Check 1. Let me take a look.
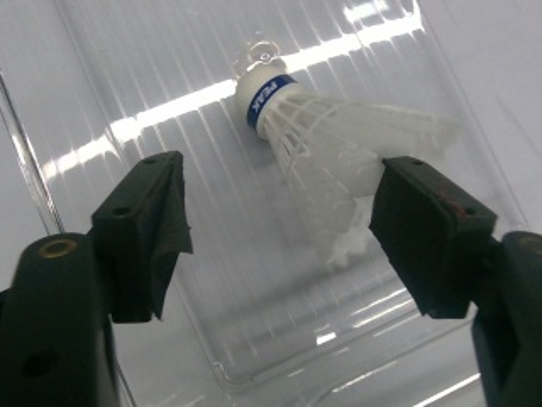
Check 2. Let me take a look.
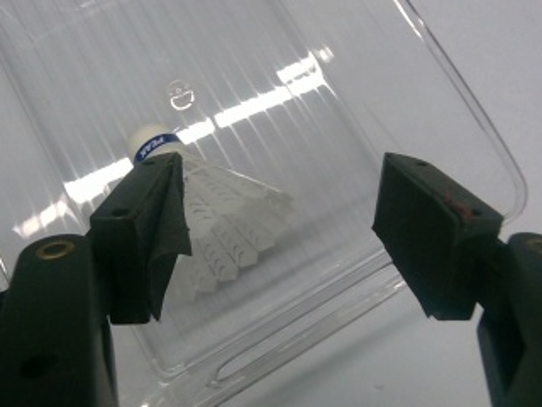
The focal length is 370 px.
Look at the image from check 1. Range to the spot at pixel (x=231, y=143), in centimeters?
16.4
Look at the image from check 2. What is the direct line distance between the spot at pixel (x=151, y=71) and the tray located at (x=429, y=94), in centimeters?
15.6
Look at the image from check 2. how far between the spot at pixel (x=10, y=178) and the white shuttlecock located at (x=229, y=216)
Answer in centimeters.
11.6
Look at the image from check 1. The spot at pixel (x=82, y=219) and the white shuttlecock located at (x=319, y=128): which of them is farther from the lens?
spot at pixel (x=82, y=219)
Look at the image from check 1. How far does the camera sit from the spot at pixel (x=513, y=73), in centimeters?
17.2
